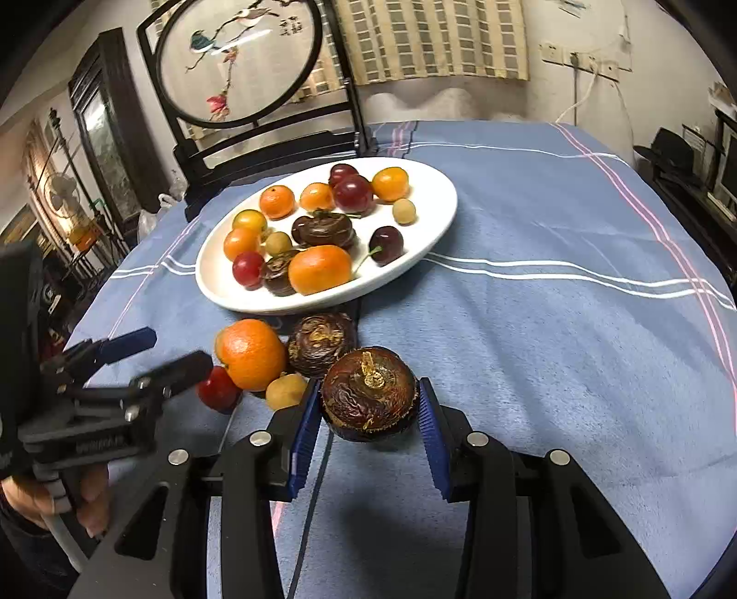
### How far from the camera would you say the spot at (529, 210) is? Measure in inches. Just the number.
9.5

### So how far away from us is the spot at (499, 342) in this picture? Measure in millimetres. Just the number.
159

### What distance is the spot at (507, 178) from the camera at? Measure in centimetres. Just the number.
29.4

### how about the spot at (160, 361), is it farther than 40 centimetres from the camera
No

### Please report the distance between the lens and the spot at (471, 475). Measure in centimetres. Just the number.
6.5

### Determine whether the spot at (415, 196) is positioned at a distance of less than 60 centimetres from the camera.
Yes

